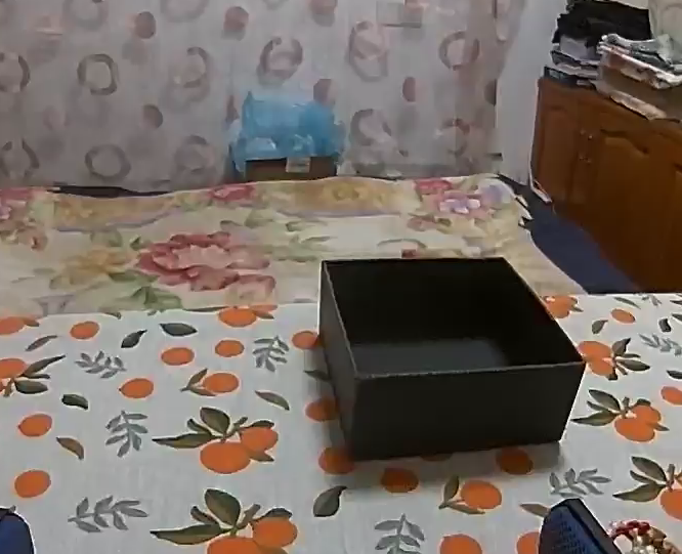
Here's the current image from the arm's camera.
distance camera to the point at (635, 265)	184 cm
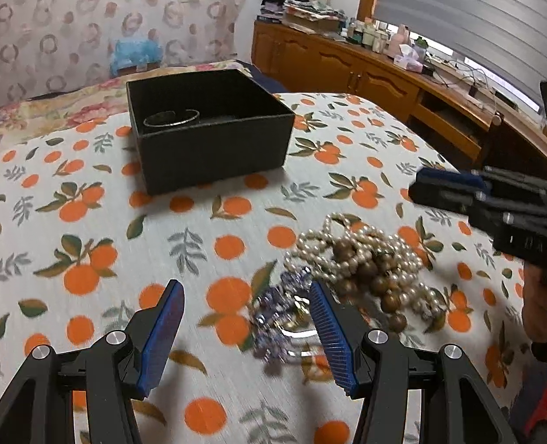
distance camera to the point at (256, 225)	20 cm
